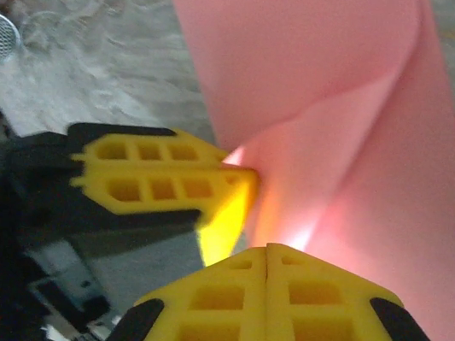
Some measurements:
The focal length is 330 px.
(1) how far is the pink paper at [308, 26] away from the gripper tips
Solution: 73 millimetres
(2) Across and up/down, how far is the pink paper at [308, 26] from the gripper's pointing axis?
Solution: right by 14 millimetres / up by 58 millimetres
